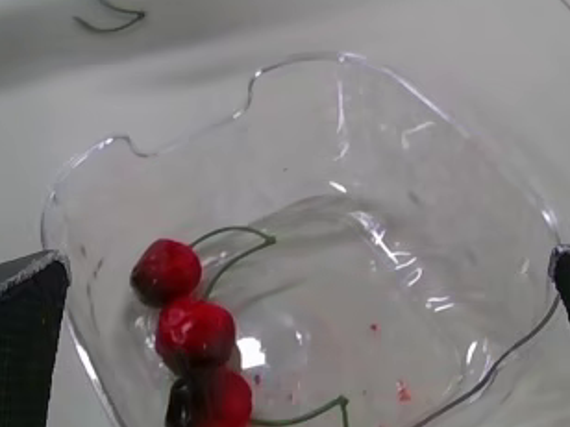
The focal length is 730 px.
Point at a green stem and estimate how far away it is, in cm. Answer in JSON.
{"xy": [341, 402], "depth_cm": 26.8}
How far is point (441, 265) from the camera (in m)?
0.31
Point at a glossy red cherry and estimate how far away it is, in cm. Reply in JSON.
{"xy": [197, 328], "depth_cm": 28.1}
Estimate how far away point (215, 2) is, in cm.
44.6
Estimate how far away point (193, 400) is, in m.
0.26
